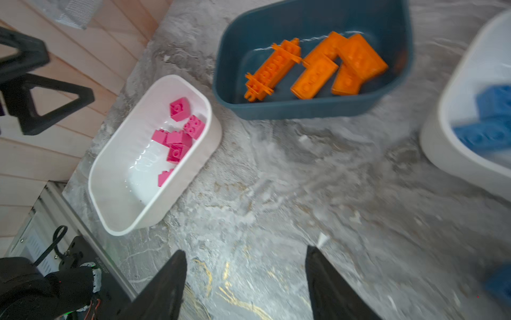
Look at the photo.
Suppose the image is mirrored top-to-bottom; is the pink lego @ (180,107) then positioned lower in it than the small orange lego @ (359,56)? no
In pixel coordinates, is x of the pink lego @ (180,107) minus x of the longer orange lego @ (261,82) positive or negative? negative
If you trim the photo inward from its right edge, which gets cut off first, the longer orange lego @ (261,82) or the pink lego @ (180,107)? the longer orange lego
In a NumPy image array indexed as img[row, col] with row 0 at the top, is the row index of the pink lego @ (180,107) smaller than that of the small orange lego @ (359,56)? no
